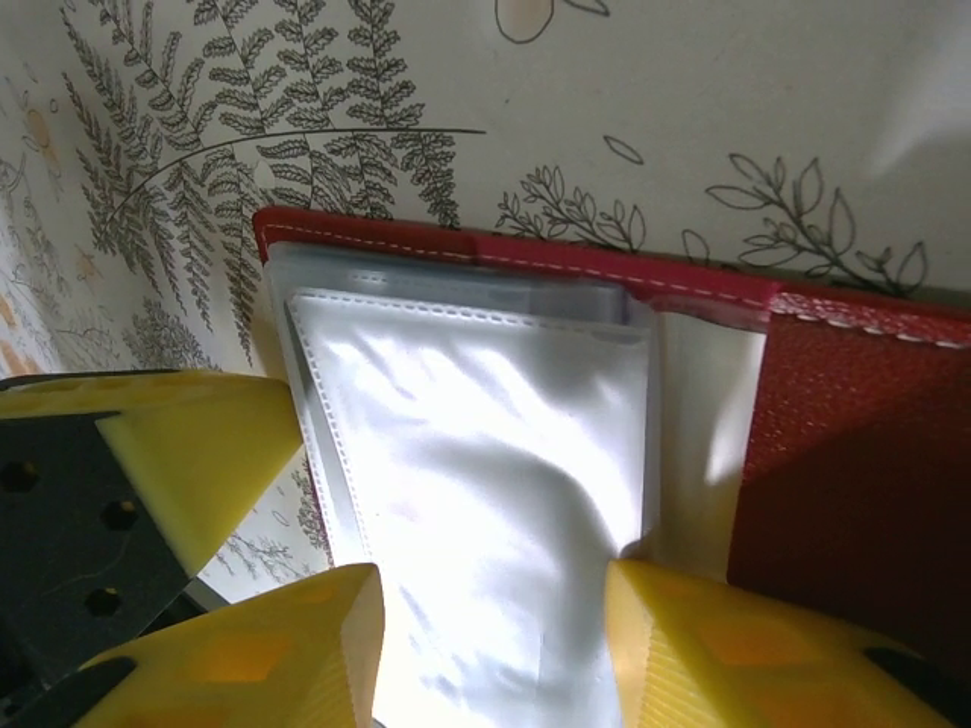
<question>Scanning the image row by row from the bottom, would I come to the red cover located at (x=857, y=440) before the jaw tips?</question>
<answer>No.</answer>
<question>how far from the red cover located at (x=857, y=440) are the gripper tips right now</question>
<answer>Approx. 2.2 in.</answer>
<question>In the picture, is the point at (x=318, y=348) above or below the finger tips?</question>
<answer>Above.</answer>
